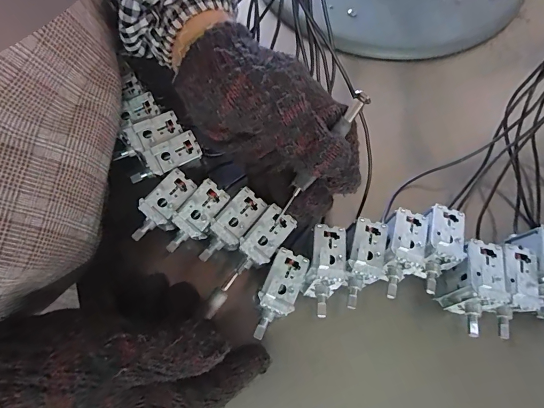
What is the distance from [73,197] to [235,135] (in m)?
0.108

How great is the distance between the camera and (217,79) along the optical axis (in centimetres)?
22.4

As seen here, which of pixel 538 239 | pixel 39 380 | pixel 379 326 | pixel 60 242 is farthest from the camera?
pixel 379 326

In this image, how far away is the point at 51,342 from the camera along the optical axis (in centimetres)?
19.4

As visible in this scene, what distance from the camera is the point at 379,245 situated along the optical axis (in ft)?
0.786

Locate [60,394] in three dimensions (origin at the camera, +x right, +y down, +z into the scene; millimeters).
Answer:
(-107, 96, 187)

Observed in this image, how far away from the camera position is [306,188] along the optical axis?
23.9 centimetres

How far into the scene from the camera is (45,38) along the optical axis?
7.66 inches

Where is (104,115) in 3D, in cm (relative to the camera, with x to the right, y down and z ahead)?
(-10.8, -5.7, 23.9)

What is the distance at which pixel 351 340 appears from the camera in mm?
542

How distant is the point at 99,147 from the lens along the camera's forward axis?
23.6 centimetres

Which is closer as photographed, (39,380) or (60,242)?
(39,380)

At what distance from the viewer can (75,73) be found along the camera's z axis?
8.68 inches

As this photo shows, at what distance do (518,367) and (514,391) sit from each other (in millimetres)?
30

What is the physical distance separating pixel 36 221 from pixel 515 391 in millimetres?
547

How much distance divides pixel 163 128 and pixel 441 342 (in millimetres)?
465

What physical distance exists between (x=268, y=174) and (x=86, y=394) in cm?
16.9

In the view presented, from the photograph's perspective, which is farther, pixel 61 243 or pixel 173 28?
pixel 173 28

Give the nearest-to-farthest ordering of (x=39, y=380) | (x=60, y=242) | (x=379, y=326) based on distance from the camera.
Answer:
(x=39, y=380) < (x=60, y=242) < (x=379, y=326)

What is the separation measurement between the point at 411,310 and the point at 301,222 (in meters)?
0.368

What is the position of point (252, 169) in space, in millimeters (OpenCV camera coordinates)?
(-14, -26, 277)

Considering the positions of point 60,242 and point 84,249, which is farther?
point 84,249

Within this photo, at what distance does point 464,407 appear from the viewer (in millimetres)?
484
